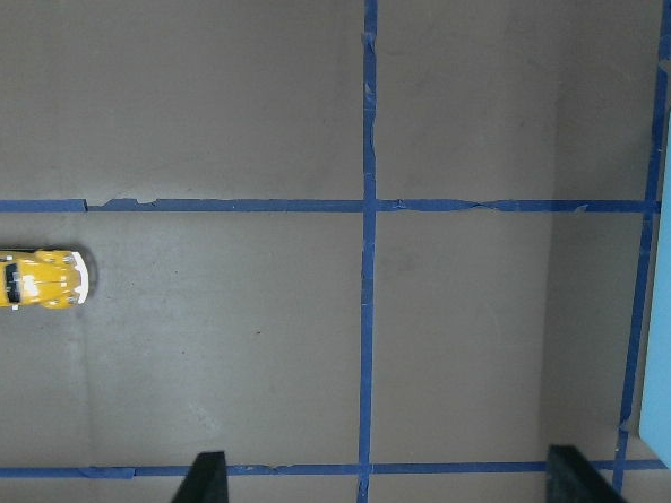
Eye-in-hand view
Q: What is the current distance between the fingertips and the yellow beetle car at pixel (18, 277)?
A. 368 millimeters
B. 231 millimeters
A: A. 368 millimeters
